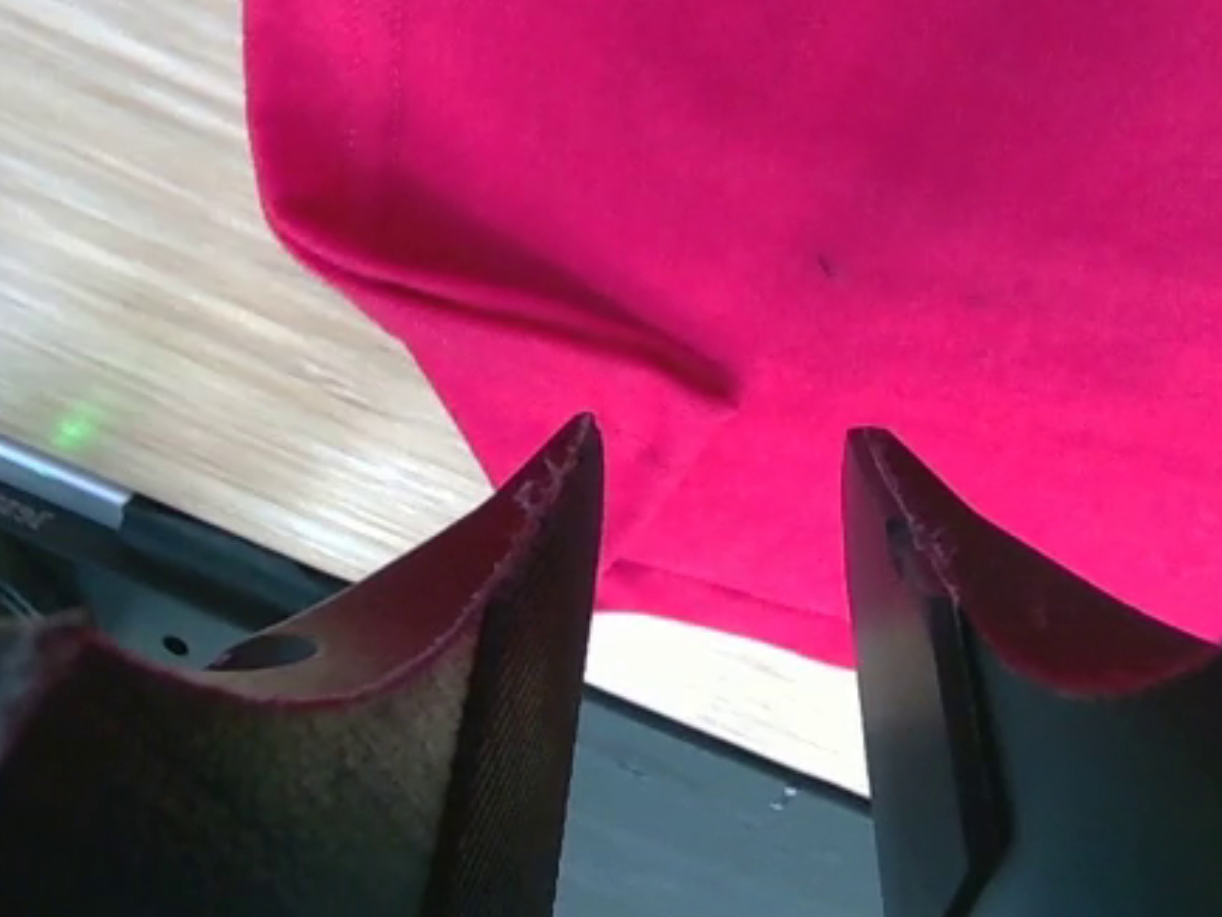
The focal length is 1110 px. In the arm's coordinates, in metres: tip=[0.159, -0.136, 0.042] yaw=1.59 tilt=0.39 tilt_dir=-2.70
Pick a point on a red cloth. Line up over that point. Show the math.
Red cloth: pixel (1073, 57)
Going straight down, the gripper lands at: (766, 321)
Gap right in the image ≈ 0.041 m
Gap up in the image ≈ 0.047 m
Image right, in the arm's axes = (cos(yaw), sin(yaw)) = (cos(1.59), sin(1.59)) = (-0.019, 1.000)
Image up, in the arm's axes = (-sin(yaw), cos(yaw)) = (-1.000, -0.019)
Move = gap right × image right + gap up × image up = 0.041 × (-0.019, 1.000) + 0.047 × (-1.000, -0.019) = (-0.048, 0.040) m
Target = tip + move = (0.159, -0.136) + (-0.048, 0.040) = (0.111, -0.096) m
Length of the move = √((-0.048)² + 0.040²) = 0.062 m
Lined up to begin with (within 0.02 m)? 0.062 ≥ 0.02, so no
